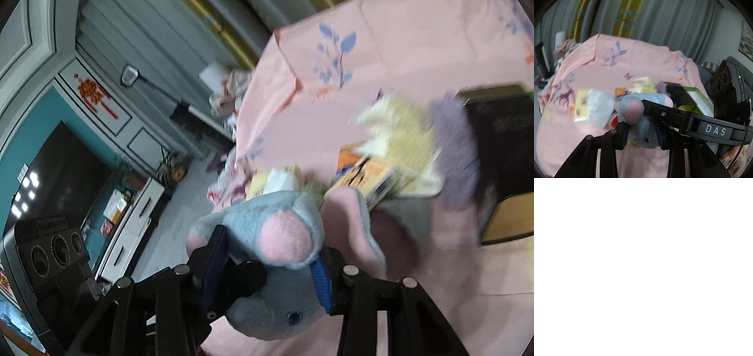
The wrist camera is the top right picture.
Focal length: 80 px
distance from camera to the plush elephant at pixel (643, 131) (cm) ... 10.3
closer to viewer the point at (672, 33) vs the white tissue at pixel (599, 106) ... white tissue at pixel (599, 106)
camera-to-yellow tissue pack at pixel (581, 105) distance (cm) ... 19.0
